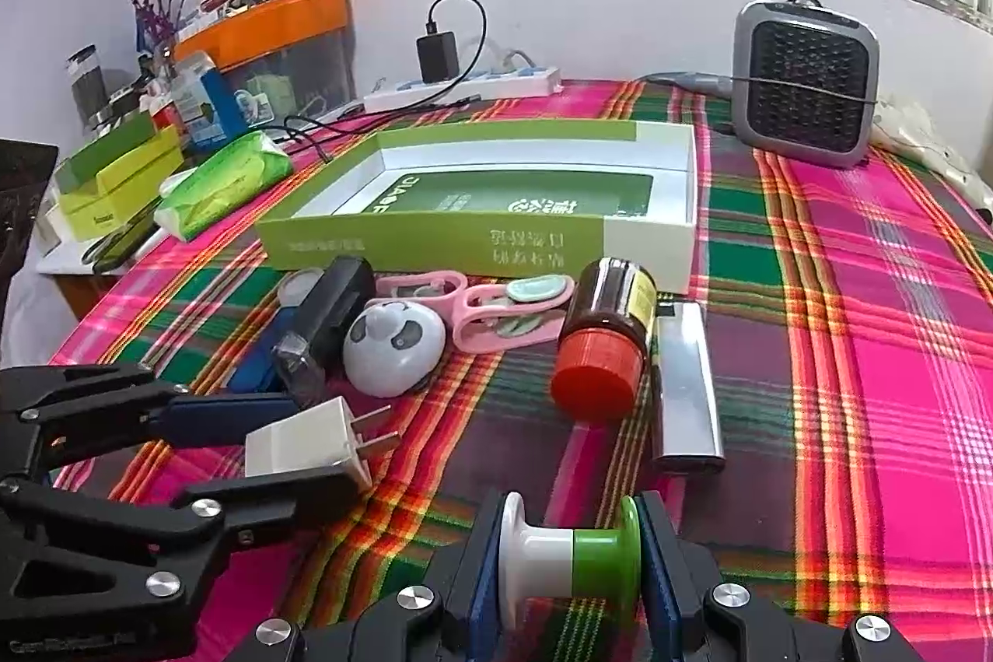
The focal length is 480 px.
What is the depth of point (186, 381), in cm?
19.1
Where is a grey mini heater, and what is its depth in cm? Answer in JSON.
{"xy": [805, 61], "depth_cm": 26.5}
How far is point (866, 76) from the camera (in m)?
0.25
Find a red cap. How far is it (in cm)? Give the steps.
Location: (598, 370)
Endpoints: (587, 420), (605, 329)
Span in the image = √((605 - 587)² + (420 - 329)²) = 93 px
Actual span ≈ 3.0 cm
Depth = focal length · actual span / span in the image = 480 · 3.0 / 93 = 15.5 cm
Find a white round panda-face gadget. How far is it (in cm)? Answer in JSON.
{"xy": [395, 342], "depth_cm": 16.9}
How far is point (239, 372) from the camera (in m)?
0.17
